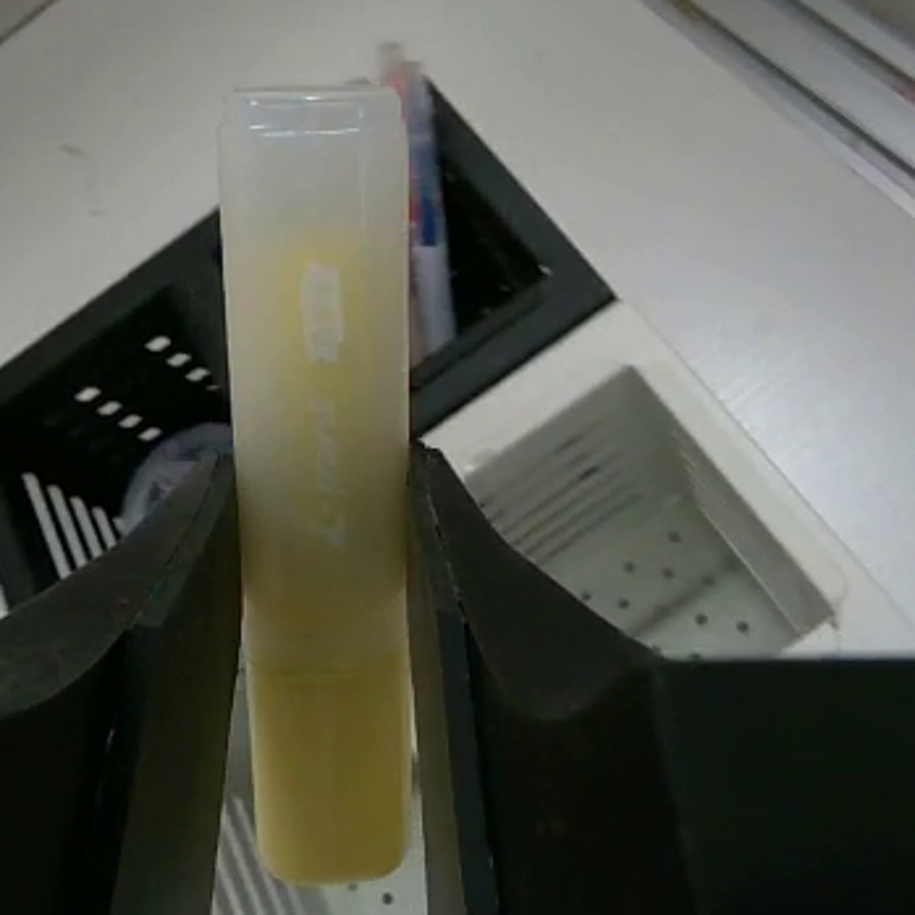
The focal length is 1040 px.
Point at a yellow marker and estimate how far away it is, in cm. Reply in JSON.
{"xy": [310, 155], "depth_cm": 13.4}
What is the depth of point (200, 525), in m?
0.11
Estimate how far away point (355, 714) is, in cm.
14.7
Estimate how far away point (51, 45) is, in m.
0.61
